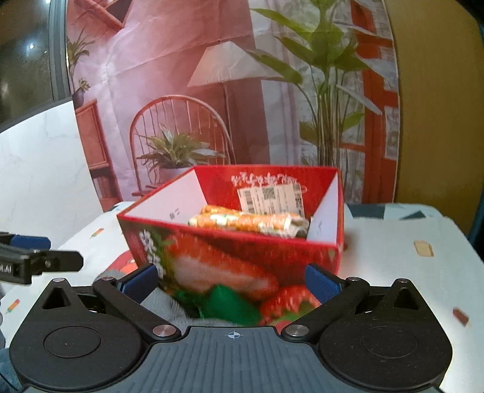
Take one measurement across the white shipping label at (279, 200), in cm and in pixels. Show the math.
Actual span ≈ 12.9 cm
Edges: (240, 204), (302, 199)
Apparent span = √((302 − 240)² + (204 − 199)²) = 62 px
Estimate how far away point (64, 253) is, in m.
0.21
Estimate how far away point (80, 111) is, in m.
0.81
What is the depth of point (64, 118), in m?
0.94
